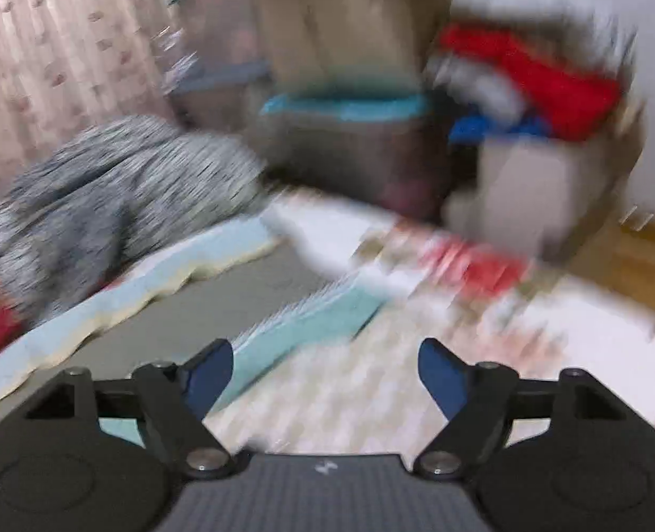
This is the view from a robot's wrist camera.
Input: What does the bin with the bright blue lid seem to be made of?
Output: Translucent plastic
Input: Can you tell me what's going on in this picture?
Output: A black gripper is held in front of a surface covered with several patterned cloths, with a fuzzy grey heap, storage bins and a box piled with fabrics blurred behind it.
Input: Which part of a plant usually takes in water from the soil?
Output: The roots
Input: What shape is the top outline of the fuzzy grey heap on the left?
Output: Rounded, like a mound
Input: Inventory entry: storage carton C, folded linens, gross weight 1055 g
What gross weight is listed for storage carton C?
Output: 1055 g
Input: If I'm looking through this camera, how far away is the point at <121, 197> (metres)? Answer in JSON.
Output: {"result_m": 0.656}
